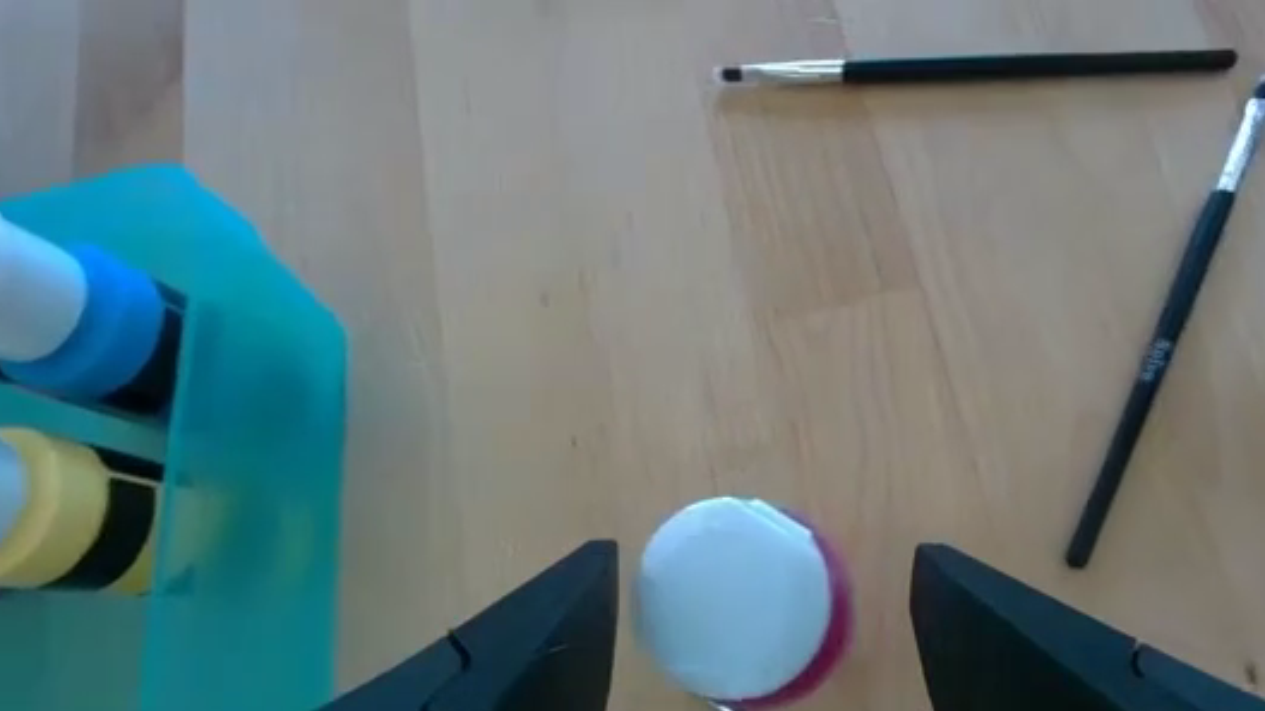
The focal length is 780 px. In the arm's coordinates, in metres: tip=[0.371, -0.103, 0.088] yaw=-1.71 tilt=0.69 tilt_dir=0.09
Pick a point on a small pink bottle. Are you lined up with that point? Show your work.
Small pink bottle: pixel (745, 601)
Going straight down, the gripper lands at: (763, 575)
Error right in the picture: about -0.001 m
Error up in the picture: about -0.004 m
Picture right, in the arm's axes = (cos(yaw), sin(yaw)) = (cos(-1.71), sin(-1.71)) = (-0.139, -0.990)
Picture up, in the arm's axes = (-sin(yaw), cos(yaw)) = (0.990, -0.139)
Move = error right * picture right + error up * picture up = -0.001 * (-0.139, -0.990) + (-0.004) * (0.990, -0.139) = (-0.004, 0.002) m
New position = tip + move = (0.371, -0.103) + (-0.004, 0.002) = (0.367, -0.101) m
Length of the move = sqrt((-0.004)^2 + 0.002^2) = 0.004 m
Lined up (within 0.02 m)? 0.004 < 0.02, so yes
